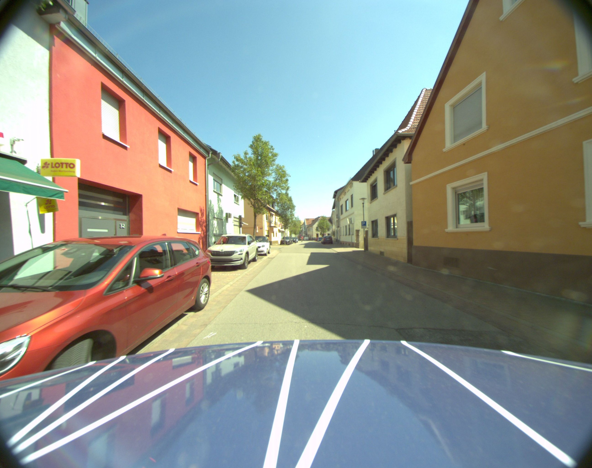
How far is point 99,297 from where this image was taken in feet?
7.27

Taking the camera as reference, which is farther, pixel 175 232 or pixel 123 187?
pixel 175 232

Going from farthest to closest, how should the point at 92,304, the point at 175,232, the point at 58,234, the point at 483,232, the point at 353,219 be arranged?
the point at 353,219, the point at 175,232, the point at 483,232, the point at 58,234, the point at 92,304

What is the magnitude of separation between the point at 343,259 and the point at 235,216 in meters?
12.2

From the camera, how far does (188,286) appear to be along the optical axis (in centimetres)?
387

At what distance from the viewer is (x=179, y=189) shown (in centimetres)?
1043

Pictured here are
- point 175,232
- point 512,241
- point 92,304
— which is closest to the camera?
point 92,304

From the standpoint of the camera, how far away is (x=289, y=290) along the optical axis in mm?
8426

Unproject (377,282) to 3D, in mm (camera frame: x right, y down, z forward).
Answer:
(4101, 2324, 10588)

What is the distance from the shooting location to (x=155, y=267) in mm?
3287

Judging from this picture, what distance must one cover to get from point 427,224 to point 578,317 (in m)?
5.09

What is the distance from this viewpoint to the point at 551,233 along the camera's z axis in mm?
4816

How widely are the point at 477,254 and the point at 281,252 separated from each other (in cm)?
1568

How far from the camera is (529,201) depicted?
5253 mm

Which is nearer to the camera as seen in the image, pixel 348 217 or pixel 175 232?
pixel 175 232

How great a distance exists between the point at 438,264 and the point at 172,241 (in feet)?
38.0

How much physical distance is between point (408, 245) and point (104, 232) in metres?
12.6

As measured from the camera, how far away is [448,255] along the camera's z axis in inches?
306

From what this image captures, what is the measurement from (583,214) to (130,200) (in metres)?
12.7

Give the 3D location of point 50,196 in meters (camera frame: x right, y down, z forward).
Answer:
(-4.85, -0.79, 4.09)

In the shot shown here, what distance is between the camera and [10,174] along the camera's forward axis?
404cm

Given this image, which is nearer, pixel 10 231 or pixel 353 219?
pixel 10 231

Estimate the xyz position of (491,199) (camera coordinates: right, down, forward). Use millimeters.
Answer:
(5789, -1086, 6190)
